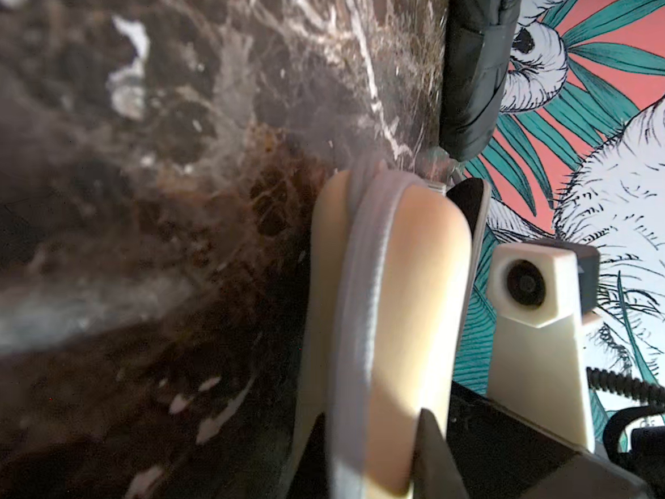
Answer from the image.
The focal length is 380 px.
distance camera the surface at 255,202
Give it in cm. Roughly is fine.
Answer:
9cm
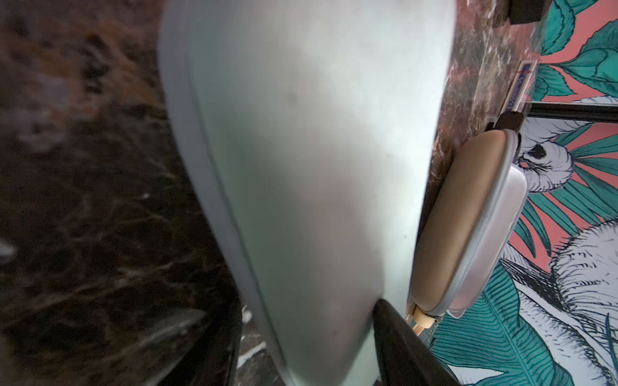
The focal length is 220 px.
distance camera the surface at 448,252
Give it in cm. Roughly is fine.
Answer:
19cm
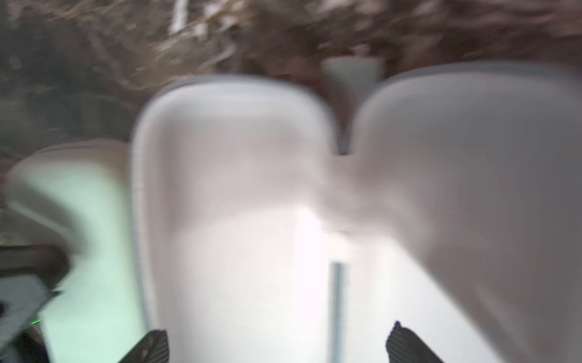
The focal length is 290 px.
distance camera the surface at 101,73
Give it in cm. Roughly is fine.
Answer:
16cm
